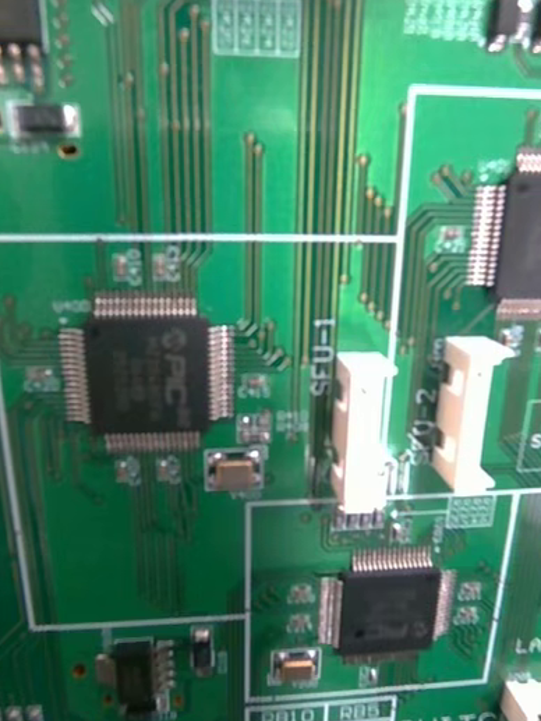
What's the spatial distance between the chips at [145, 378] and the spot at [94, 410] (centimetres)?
Roughly 0.5 cm

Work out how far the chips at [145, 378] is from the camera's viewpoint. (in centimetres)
Roughly 4.5 cm

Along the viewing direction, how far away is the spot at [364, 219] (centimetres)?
Roughly 4.5 cm

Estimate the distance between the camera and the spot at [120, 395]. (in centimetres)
Roughly 4.6 cm

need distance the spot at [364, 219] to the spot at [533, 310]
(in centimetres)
Roughly 1.7 cm

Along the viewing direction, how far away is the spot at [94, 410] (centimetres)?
Roughly 4.6 cm

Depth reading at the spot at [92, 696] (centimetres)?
Roughly 5.4 cm

